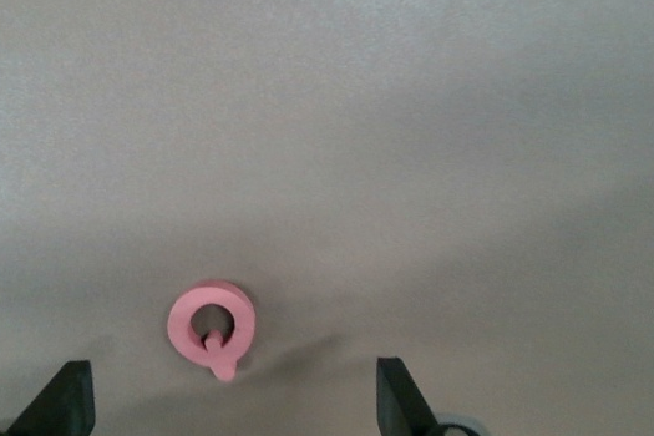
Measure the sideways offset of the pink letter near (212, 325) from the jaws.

left 10 mm

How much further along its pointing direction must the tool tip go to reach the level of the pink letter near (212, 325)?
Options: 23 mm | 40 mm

23 mm

